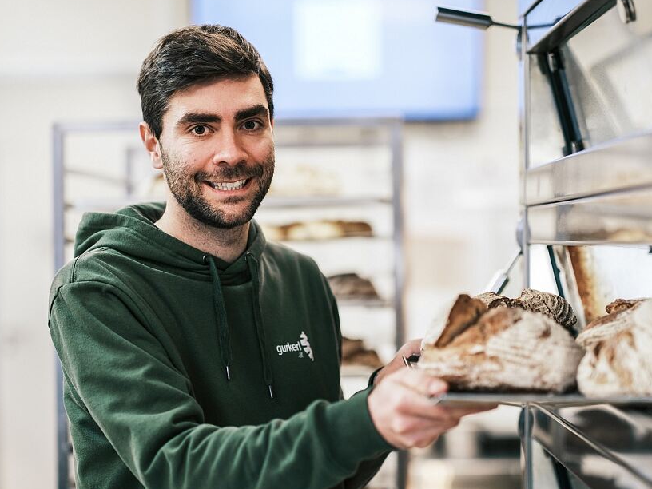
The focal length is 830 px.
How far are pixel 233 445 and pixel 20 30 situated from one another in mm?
4480

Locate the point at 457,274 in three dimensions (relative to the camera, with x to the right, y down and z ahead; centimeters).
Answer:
(76, 17, 476)

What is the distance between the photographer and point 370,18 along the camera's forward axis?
4430mm

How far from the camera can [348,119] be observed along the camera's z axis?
2925 mm

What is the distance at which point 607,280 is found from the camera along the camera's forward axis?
1.26 m

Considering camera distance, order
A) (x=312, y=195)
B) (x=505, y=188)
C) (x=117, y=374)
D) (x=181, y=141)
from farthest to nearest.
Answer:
(x=505, y=188)
(x=312, y=195)
(x=181, y=141)
(x=117, y=374)

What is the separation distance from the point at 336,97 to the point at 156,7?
3.97ft

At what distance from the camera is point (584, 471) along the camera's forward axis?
109 cm

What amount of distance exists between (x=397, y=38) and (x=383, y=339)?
161cm

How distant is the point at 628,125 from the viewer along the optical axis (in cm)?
126

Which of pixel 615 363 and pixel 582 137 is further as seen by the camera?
pixel 582 137

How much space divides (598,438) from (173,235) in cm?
82

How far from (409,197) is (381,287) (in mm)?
545

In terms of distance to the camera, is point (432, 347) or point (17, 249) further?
point (17, 249)

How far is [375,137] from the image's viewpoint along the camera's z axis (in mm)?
3331

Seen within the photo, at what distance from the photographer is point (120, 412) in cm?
110

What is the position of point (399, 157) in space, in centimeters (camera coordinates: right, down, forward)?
(26, -31, 292)

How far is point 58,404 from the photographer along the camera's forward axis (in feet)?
9.34

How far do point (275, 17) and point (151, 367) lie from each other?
3.58 m

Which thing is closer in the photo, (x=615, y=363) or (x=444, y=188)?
(x=615, y=363)

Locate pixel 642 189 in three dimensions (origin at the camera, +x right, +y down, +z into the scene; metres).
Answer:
(0.32, -0.06, 0.83)

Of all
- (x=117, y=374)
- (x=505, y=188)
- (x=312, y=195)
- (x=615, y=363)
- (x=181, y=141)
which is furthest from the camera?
(x=505, y=188)

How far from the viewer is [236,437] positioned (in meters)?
1.00
